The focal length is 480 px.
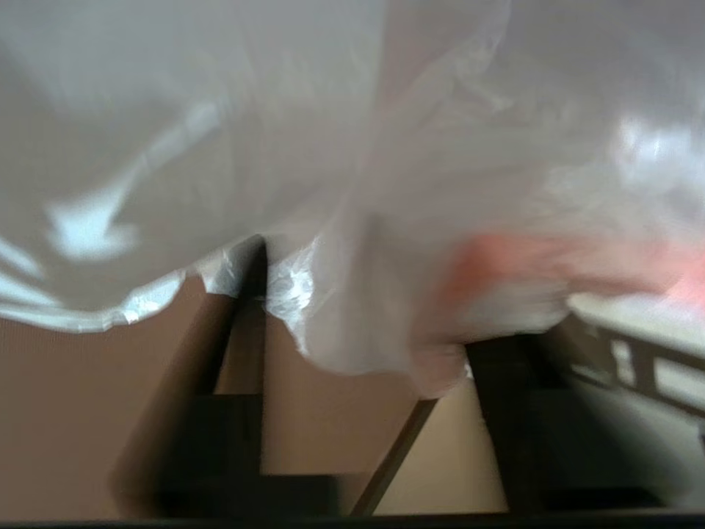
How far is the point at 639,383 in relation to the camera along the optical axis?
466 mm

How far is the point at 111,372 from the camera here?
31.4cm

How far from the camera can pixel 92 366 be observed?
30.6 centimetres

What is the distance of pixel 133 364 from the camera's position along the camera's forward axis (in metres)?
0.32

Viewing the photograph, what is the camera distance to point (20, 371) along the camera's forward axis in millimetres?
281

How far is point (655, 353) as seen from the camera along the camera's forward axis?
1.316ft

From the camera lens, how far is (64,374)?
297 mm

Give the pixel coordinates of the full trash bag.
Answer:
[299,146]

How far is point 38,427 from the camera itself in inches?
11.40

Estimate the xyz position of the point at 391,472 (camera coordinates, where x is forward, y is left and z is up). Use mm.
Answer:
(499, -38, -215)

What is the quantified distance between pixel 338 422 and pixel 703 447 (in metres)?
0.36

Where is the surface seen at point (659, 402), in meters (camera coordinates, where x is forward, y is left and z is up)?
(0.470, -0.285, -0.129)
